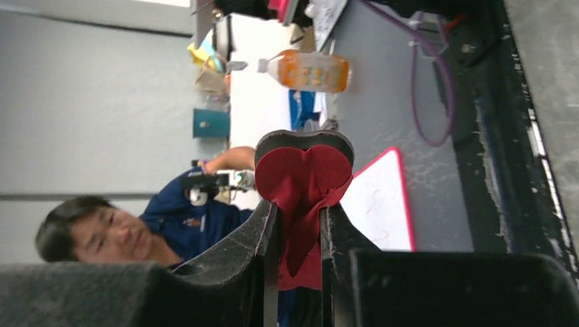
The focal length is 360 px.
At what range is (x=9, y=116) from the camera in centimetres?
266.6

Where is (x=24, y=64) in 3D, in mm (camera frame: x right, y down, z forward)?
(-1930, -728, 2783)

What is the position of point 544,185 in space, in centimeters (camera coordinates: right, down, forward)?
(24.0, 2.1, 31.9)

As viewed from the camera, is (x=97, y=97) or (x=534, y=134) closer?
(x=534, y=134)

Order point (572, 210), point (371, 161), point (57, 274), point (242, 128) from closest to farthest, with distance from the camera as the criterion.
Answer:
point (57, 274), point (572, 210), point (371, 161), point (242, 128)

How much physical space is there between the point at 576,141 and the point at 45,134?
122.21 inches

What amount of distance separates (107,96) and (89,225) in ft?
7.422

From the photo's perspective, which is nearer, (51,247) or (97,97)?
(51,247)

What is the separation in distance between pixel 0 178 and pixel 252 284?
3.137 meters

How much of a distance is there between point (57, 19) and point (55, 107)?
765 millimetres

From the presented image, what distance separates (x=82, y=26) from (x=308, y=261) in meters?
3.459

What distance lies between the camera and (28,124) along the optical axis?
2.678 meters

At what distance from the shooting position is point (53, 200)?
8.502 feet

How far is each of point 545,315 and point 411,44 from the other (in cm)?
57.6

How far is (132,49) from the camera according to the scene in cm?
300.5

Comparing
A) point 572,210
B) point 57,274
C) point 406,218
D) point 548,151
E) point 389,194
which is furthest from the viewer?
point 389,194

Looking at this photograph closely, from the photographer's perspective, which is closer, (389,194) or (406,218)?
(406,218)

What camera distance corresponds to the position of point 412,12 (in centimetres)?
41.4

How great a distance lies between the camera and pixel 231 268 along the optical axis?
75mm

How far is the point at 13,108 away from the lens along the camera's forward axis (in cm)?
268.5

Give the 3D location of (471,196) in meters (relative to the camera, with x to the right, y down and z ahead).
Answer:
(0.214, 0.039, 0.407)

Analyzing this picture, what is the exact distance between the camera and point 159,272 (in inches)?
1.49

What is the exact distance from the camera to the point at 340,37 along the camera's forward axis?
0.847m
